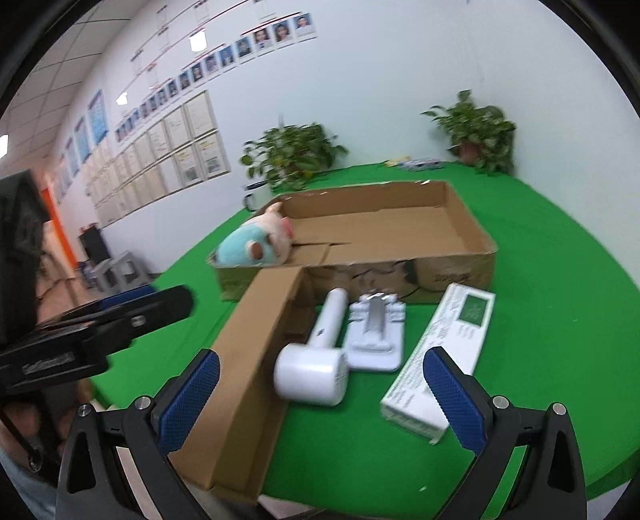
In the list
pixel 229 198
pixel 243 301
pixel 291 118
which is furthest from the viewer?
pixel 229 198

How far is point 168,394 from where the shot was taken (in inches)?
2.70

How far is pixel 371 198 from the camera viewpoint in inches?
24.62

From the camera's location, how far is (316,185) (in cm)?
108.1

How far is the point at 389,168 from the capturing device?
45.80 inches

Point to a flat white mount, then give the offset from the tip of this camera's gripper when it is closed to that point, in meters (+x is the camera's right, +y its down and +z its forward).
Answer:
[376,336], offset (0.065, 0.035, 0.153)

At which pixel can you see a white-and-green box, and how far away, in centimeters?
(445,335), 23.7 centimeters

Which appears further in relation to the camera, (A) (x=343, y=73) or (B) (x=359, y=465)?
(A) (x=343, y=73)

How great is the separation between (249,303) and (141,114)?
2.313 m

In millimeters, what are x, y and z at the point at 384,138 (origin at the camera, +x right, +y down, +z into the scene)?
(349, -766, 1169)

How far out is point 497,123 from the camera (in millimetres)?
736

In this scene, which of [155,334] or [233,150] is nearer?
[155,334]

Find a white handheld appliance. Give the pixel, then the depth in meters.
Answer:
[316,360], 0.226 meters

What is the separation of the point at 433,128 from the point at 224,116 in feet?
4.240

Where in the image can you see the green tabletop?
(560, 320)

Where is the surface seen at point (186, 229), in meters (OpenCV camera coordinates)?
(-1.195, -0.420, 1.914)

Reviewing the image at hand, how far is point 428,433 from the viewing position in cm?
17.6

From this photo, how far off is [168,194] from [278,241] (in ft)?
6.310

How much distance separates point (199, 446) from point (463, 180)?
110.3 centimetres

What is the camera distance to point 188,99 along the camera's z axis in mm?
1225

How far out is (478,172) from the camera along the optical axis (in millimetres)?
883
